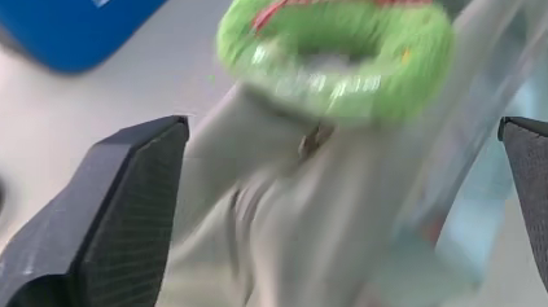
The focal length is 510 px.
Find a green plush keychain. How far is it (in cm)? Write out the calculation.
Pixel: (389, 27)
Opposite edges: (218, 50), (451, 50)
Size in the image = 451 - 218 = 233 px
Real size ≈ 6.9 cm
Distance from the camera = focal length × real size / size in the image = 510 × 6.9 / 233 = 15.1 cm
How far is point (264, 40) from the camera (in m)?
0.157
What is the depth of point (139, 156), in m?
0.078
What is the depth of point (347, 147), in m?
0.144
